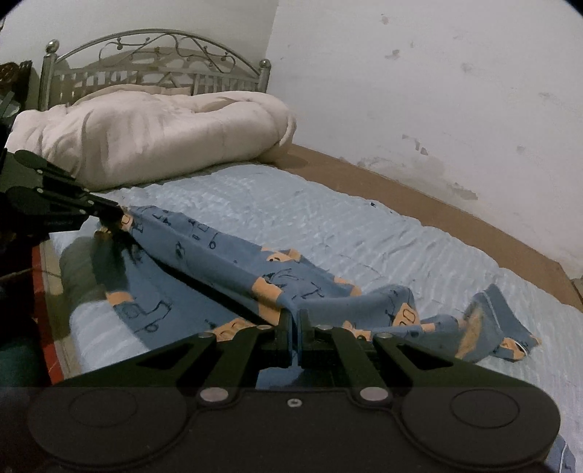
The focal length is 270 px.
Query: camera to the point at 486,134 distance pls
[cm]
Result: around 98.2 centimetres
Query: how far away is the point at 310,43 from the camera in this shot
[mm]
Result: around 1409 millimetres
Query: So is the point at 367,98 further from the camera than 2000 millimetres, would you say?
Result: no
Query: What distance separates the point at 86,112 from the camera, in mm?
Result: around 367 millimetres
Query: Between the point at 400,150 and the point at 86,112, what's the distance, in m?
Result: around 1.383 metres
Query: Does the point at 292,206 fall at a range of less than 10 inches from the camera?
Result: no
